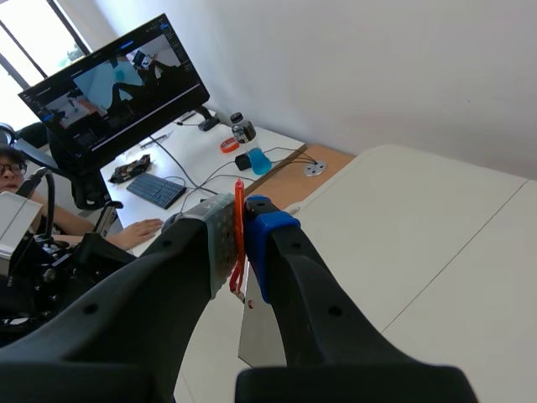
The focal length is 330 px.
If you crop this photo a little at a time from the top edge, which of the monitor or the blue liquid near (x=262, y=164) gets cut off first? Answer in JSON. Answer: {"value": "the monitor"}
Treating the image as a 2D array with row 0 at the bottom, is the blue liquid in a lower-numbered row than the monitor? Answer in JSON. Answer: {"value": "yes"}
Suppose a robot drags the monitor a little to the left. Relative to the image, is that toward the centre or away from the centre? Answer in JSON. Answer: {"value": "away from the centre"}
If a robot sorting these two by position mixed up its rule and ordered them right-to-left instead of left-to-right, which comes first, the monitor or the blue liquid? Answer in JSON. Answer: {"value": "the blue liquid"}
Moving the keyboard near (x=161, y=192) away from the photo's centre by pulling: which side is the puller on, left or right? Answer in JSON. Answer: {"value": "left"}
